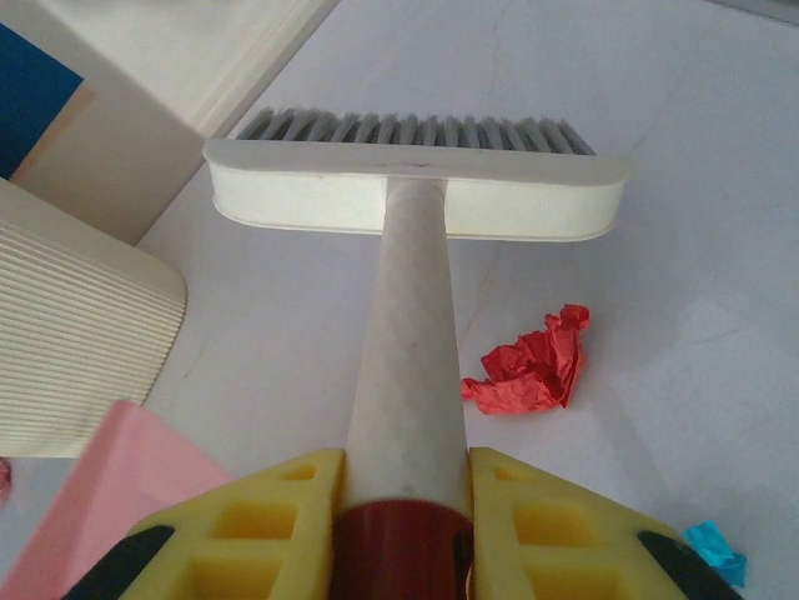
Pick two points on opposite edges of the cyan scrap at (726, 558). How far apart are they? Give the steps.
Real size ~ 2.9 cm
Opposite edges: (693, 526), (746, 578)
Apparent size = sqrt((746 - 693)**2 + (578 - 526)**2) = 74 px
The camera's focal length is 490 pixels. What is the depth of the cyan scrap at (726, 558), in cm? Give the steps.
Distance from the camera = focal length * real size / apparent size = 490 * 2.9 / 74 = 19.2 cm
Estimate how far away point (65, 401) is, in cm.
39.6
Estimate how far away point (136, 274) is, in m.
0.430
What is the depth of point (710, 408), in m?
0.211
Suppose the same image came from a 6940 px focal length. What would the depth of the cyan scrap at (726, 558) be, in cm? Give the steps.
Distance from the camera = focal length * real size / apparent size = 6940 * 2.9 / 74 = 272.0 cm
